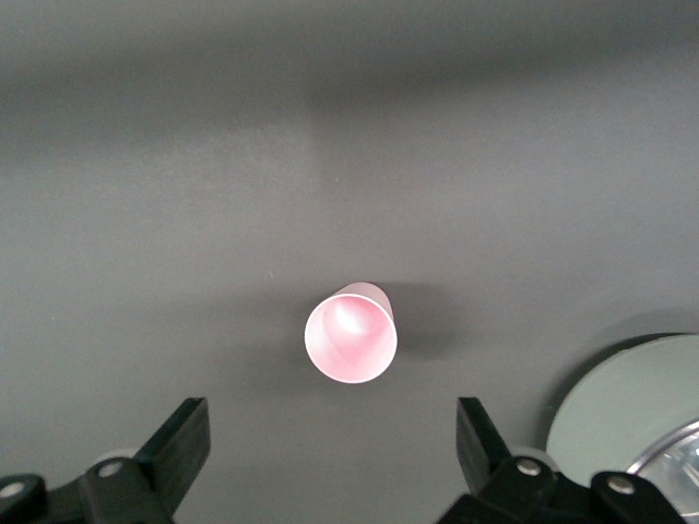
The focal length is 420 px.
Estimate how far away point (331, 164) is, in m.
0.399
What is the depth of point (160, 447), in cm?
11.9
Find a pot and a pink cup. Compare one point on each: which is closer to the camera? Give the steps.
Pot: at (635, 419), depth ≈ 30.3 cm
Pink cup: at (352, 335), depth ≈ 38.2 cm
Comparison: 30.3 < 38.2
Closer: pot
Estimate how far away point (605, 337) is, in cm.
39.0
